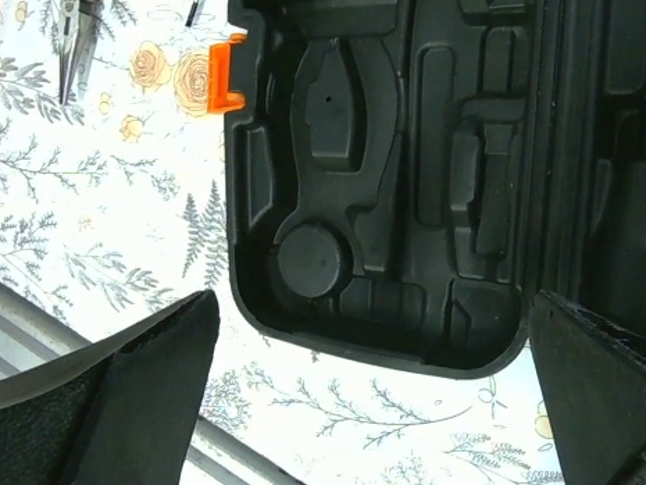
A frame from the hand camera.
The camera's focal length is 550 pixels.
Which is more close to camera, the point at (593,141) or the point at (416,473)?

The point at (593,141), I think.

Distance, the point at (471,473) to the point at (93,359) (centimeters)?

I'd say 20.9 centimetres.

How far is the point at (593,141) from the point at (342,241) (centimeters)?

They're about 11.8 centimetres apart.

